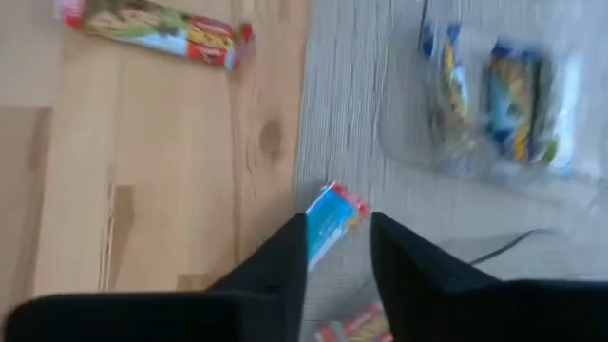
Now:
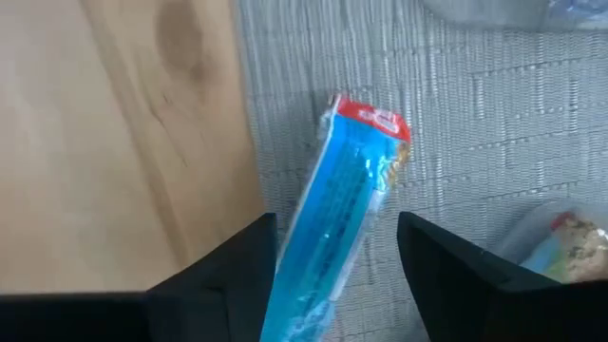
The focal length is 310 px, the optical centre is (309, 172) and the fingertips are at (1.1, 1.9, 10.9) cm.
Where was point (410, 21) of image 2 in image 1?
[378, 153]
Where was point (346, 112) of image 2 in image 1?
[335, 190]
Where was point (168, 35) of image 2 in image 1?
[266, 135]
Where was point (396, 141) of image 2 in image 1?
[356, 210]
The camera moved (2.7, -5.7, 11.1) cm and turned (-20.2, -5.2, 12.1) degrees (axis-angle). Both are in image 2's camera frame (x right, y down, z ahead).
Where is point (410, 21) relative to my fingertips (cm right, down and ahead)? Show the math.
Match in image 1: (378, 153)
Lens distortion: small, but there's too little parallax to triangulate reliably
Depth ≈ 12.6 cm
Right of the camera = (x − centre x) × depth / focal length = (410 − 309) × 12.6 / 310 = 4.1 cm
Down from the camera = (y − centre y) × depth / focal length = (21 − 172) × 12.6 / 310 = -6.1 cm
From the fingertips = (right, down, depth) − fingertips = (4.1, -6.1, 12.6) − (1.1, 1.9, 10.9) = (3.0, -8.0, 1.7) cm
Between the fingers? no
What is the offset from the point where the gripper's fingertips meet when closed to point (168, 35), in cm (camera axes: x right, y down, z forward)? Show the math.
Match in image 1: (266, 135)
Lens distortion: small
Corrected for the turn = (266, 135) rotated by (20.2, 5.2, -12.1) degrees = (272, 24)
Disparity in x = 272 − 168 = 104 px
Pixels from centre = 272 − 309 = -37 px
Depth = (focal length × move right − pixels from centre × move ahead) / disparity = (310 × 2.7 − (-37) × 11.1) / 104 = (837 − (-410.7)) / 104 = 1247.7 / 104 = 12.0 cm
Right of the camera = (x − centre x) × depth / focal length = (168 − 309) × 12.0 / 310 = -5.5 cm
Down from the camera = (y − centre y) × depth / focal length = (35 − 172) × 12.0 / 310 = -5.3 cm
From the fingertips = (right, down, depth) − fingertips = (-5.5, -5.3, 12.0) − (1.1, 1.9, 10.9) = (-6.6, -7.2, 1.1) cm
Between the fingers? no
